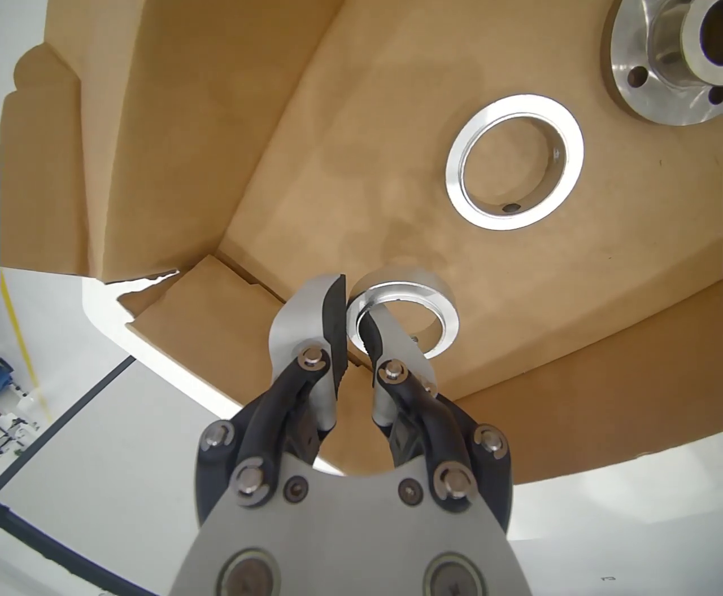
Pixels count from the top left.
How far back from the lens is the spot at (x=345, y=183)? 0.135 meters
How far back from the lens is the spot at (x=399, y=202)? 0.132 meters
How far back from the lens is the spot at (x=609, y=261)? 0.119 meters
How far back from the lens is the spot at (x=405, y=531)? 0.053 meters
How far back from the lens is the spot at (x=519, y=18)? 0.085 meters
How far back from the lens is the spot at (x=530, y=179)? 0.111 meters
